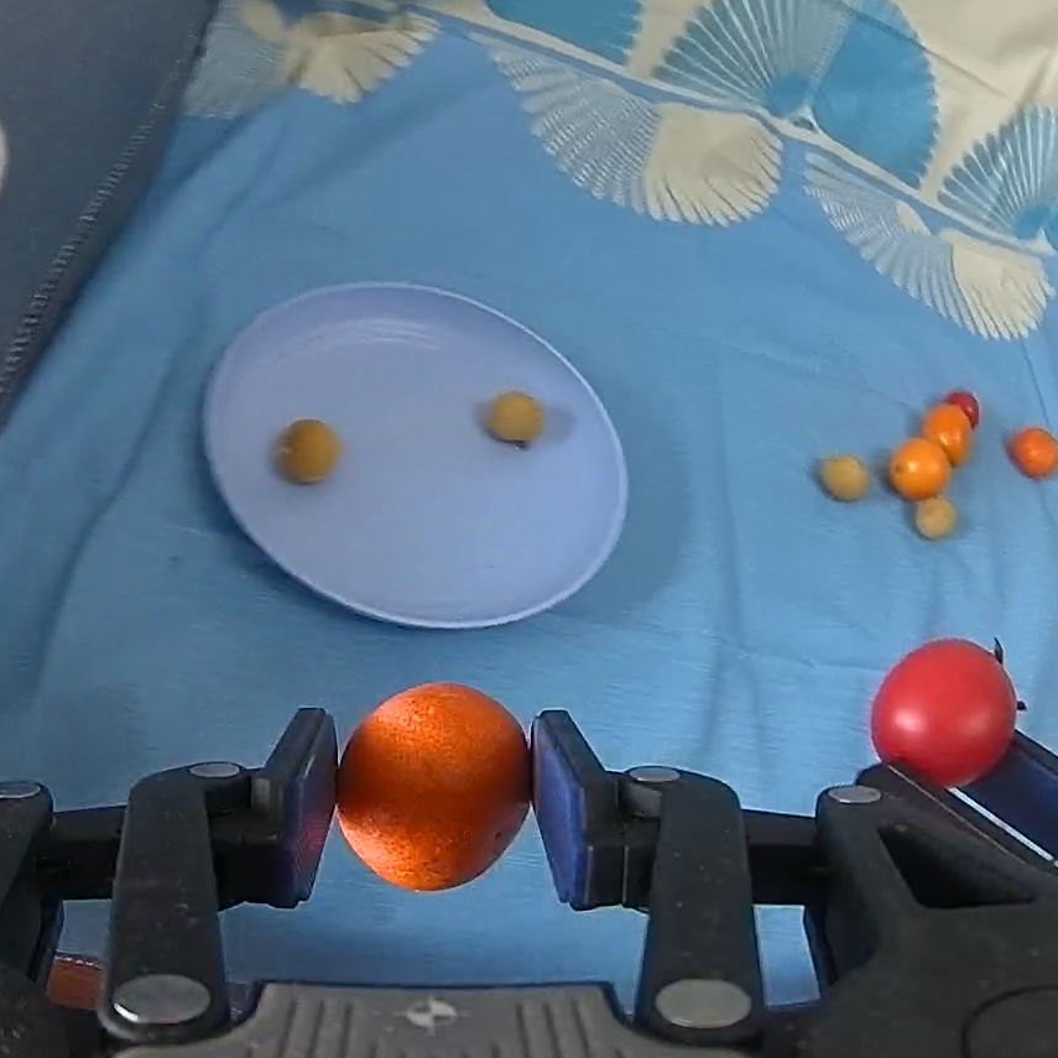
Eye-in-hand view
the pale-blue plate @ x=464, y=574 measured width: 19.5 centimetres
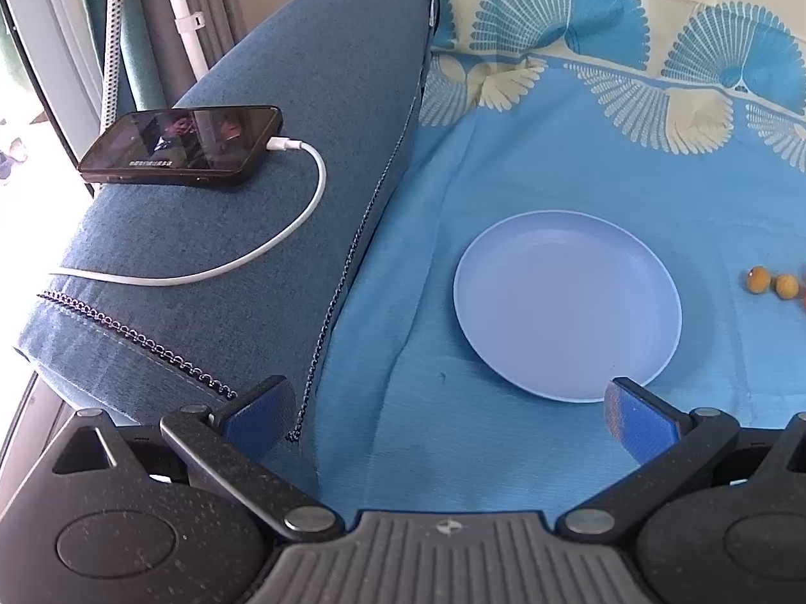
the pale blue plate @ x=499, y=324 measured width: 19.5 centimetres
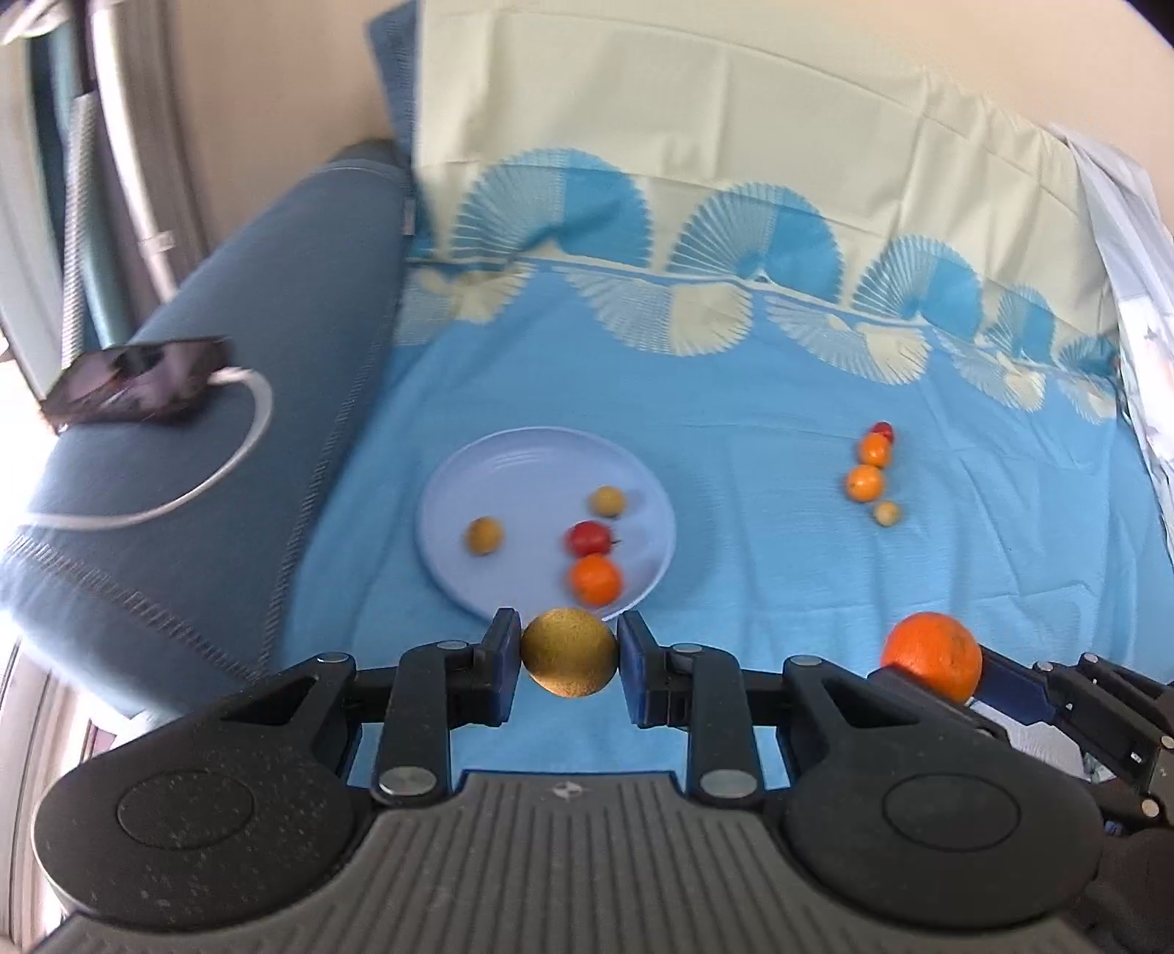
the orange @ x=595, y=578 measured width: 3.5 centimetres
